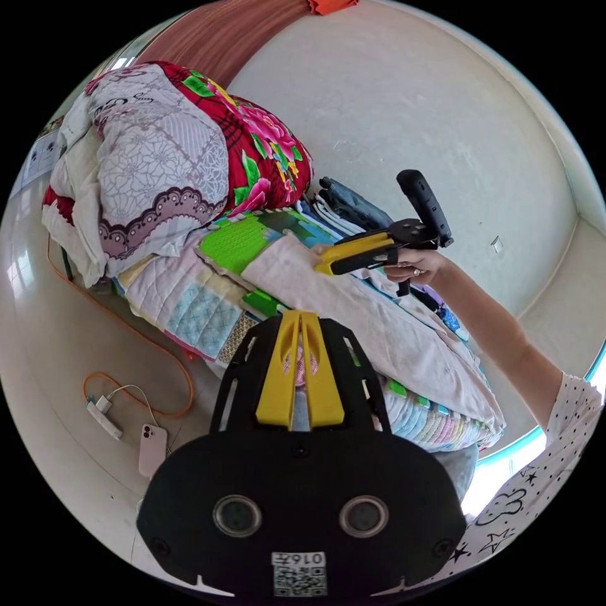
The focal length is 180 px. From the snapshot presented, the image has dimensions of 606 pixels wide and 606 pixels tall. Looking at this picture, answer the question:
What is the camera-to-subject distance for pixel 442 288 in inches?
10.38

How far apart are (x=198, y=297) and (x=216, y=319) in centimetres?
4.2

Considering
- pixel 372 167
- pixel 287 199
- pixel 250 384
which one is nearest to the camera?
pixel 250 384

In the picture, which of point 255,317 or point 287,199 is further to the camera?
point 287,199

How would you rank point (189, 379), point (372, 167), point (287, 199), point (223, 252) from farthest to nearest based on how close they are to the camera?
point (372, 167) → point (189, 379) → point (287, 199) → point (223, 252)

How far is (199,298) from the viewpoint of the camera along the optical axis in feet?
0.75

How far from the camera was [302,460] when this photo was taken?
4.2cm

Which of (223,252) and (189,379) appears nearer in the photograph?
(223,252)

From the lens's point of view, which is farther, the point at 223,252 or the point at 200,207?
the point at 223,252

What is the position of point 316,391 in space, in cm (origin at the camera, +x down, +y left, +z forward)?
(3.5, -0.5, 7.1)

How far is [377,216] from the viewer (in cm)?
76.7

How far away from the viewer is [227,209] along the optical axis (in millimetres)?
272

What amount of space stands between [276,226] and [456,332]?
1.45 meters

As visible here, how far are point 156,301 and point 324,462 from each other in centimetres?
28.2

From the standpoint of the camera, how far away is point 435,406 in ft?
1.05

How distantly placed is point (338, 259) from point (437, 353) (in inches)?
20.97

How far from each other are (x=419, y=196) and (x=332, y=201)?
2.054 ft

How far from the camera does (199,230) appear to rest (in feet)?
0.91

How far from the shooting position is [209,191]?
0.20 metres

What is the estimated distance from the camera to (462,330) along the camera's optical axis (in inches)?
42.19

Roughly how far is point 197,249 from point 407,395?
0.48 metres

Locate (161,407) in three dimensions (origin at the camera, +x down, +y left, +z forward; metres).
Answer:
(0.424, 0.619, 0.540)

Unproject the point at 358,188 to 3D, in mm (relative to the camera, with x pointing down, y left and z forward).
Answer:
(-838, -373, 1049)
